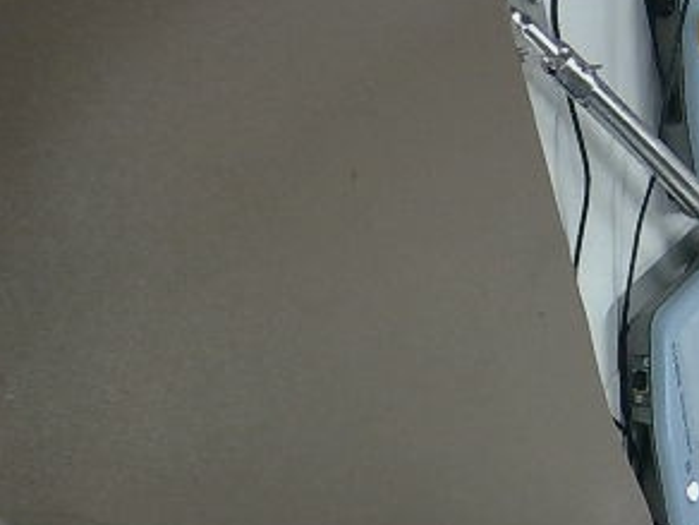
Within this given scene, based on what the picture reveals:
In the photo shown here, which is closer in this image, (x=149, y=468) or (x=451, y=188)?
(x=149, y=468)

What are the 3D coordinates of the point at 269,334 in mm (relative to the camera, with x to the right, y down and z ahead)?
(-21, 19, 287)

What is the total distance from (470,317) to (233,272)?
11.8cm

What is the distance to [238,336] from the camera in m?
0.277

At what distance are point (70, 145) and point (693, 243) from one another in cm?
67.1

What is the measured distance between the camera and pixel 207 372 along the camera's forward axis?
10.53 inches

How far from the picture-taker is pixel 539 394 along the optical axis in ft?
1.337

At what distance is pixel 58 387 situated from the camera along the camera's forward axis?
9.07 inches

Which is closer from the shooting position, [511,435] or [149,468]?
[149,468]

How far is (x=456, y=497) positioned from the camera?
1.177ft

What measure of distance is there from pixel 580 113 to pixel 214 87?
450mm

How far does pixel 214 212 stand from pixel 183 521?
75 millimetres

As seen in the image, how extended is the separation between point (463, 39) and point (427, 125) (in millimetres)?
38

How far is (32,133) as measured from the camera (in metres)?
0.228

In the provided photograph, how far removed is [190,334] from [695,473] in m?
0.558

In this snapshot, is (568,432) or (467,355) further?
(568,432)

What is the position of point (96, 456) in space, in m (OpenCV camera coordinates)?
(-0.055, 0.042, 0.238)

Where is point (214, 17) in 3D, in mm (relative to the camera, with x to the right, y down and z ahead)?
(-33, -60, 274)

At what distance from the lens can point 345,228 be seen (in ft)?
1.036

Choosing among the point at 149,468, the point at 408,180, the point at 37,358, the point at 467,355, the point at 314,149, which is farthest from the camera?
the point at 467,355

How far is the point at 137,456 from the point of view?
0.247 m

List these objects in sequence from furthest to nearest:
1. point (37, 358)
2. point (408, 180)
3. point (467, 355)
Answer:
point (467, 355)
point (408, 180)
point (37, 358)

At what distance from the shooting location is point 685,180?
0.730 metres
